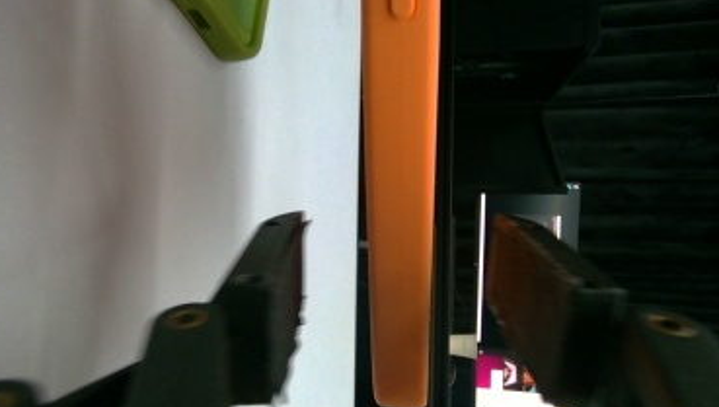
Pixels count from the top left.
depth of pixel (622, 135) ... 215.9 cm
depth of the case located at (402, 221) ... 9.0 cm
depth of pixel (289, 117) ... 27.7 cm
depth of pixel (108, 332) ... 12.8 cm
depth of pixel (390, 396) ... 10.1 cm
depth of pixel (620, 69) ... 207.9 cm
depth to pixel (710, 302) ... 222.8 cm
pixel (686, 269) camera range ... 224.4 cm
